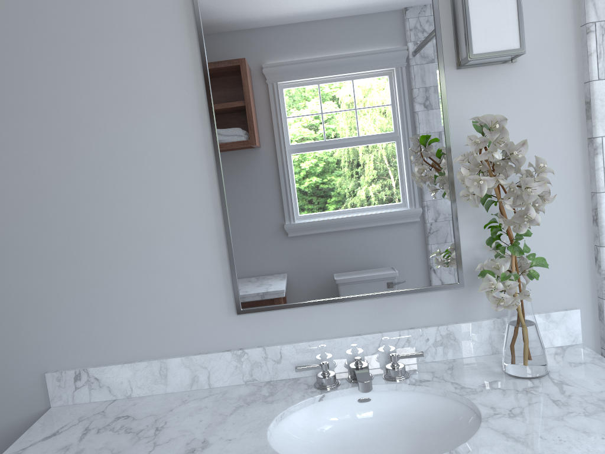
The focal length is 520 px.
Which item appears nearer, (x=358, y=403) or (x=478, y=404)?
(x=478, y=404)

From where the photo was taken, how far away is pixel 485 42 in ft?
4.75

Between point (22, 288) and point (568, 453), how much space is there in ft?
5.01

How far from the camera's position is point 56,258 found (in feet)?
5.25

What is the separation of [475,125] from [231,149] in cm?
68

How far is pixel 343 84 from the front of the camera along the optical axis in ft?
4.98

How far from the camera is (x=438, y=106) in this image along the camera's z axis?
60.1 inches

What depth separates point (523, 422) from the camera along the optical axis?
1199 millimetres

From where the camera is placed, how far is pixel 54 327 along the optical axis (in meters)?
1.62

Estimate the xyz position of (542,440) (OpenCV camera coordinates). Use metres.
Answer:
(0.51, 0.46, 1.12)

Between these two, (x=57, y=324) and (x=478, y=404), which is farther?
(x=57, y=324)

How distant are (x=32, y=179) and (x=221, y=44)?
27.4 inches

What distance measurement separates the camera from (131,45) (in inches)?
60.3

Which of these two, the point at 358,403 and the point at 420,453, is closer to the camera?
the point at 420,453

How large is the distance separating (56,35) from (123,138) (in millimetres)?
350

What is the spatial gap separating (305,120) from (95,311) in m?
0.87

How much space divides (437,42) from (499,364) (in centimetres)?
95

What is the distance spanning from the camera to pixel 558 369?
1452 mm

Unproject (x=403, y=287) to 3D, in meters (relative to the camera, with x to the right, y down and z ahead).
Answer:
(0.31, 0.18, 1.58)

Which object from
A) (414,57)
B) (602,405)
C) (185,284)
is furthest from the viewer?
(185,284)

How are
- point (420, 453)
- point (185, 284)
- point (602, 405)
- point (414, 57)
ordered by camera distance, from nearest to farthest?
point (602, 405) → point (420, 453) → point (414, 57) → point (185, 284)

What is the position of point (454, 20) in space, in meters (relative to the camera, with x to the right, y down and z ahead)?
(0.44, -0.60, 1.52)

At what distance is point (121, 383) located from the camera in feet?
5.32
